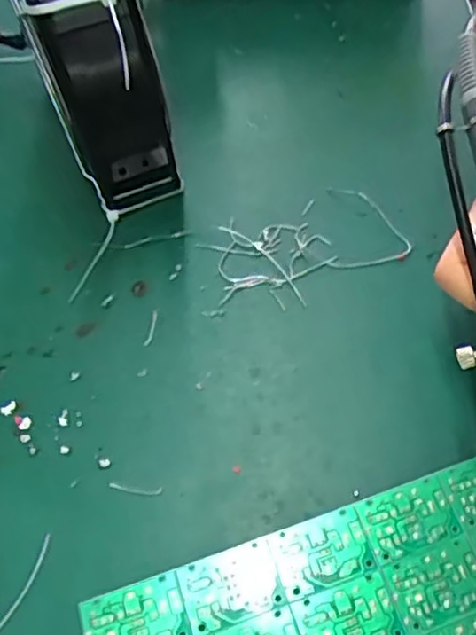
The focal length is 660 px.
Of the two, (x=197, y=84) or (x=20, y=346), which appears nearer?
(x=20, y=346)

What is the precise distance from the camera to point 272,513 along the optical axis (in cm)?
25.7

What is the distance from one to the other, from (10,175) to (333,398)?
226mm

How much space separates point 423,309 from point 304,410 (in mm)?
79

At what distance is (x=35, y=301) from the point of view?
0.329 metres

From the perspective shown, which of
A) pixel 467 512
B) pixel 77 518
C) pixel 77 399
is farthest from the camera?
pixel 77 399

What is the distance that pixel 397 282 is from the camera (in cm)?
31.6

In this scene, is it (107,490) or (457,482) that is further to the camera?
(107,490)

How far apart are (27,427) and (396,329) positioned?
0.170 metres

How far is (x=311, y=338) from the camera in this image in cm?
30.2

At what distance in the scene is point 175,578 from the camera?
0.234 m

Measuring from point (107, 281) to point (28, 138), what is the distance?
127 millimetres

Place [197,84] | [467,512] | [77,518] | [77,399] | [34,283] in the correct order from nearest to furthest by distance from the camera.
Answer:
[467,512]
[77,518]
[77,399]
[34,283]
[197,84]

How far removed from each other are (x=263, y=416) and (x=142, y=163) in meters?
0.151

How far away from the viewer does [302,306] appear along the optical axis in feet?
1.015

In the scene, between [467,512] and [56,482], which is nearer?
[467,512]

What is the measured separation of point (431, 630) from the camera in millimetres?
215

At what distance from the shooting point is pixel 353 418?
281mm

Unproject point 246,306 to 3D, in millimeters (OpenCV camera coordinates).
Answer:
(5, -5, 313)

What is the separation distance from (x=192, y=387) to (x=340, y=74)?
0.228 meters

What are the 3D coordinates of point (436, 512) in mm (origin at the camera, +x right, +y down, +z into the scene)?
(74, 73, 237)

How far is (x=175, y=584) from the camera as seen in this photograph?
0.232 meters

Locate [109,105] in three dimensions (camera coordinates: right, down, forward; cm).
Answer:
(-6.0, -9.9, 32.8)
